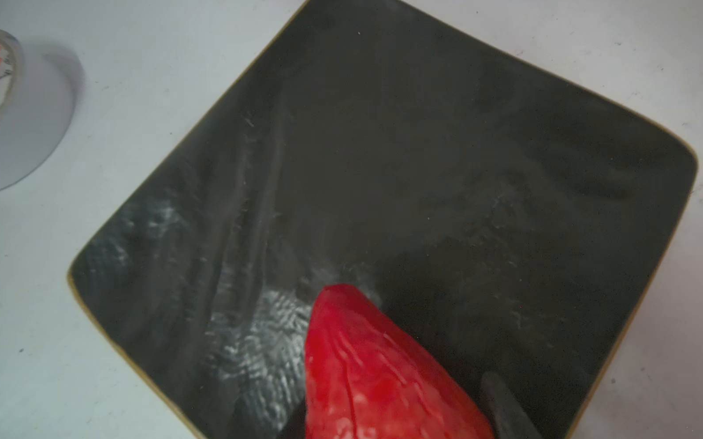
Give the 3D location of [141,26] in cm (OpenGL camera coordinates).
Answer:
(-13.8, 12.0, -21.0)

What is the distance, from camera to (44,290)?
0.162 m

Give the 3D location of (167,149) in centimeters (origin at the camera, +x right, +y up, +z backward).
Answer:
(-9.9, 3.6, -17.2)

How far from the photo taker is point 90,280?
13.7cm

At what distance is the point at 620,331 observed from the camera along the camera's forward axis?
0.098 metres

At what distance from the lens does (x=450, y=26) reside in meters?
0.150

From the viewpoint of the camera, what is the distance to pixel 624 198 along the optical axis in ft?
0.359

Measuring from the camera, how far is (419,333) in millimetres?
109

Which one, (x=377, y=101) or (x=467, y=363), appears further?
(x=377, y=101)

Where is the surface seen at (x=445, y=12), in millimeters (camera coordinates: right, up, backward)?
(56, 113, -167)

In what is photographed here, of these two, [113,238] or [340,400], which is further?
[113,238]

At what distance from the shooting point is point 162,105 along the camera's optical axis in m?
0.185

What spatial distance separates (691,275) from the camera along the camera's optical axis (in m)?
0.107

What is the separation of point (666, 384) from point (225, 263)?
0.178 meters

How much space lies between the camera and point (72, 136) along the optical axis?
0.631ft

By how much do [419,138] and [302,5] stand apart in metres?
0.109

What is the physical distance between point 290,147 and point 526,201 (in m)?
0.106

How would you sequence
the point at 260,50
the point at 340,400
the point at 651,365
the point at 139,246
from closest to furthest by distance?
the point at 340,400, the point at 651,365, the point at 139,246, the point at 260,50

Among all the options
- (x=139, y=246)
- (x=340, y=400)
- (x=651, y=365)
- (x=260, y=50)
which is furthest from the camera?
(x=260, y=50)

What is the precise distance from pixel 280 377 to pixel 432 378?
0.210ft

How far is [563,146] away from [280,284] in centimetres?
13.1

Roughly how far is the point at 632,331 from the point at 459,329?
0.069 m

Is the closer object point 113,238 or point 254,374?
point 254,374
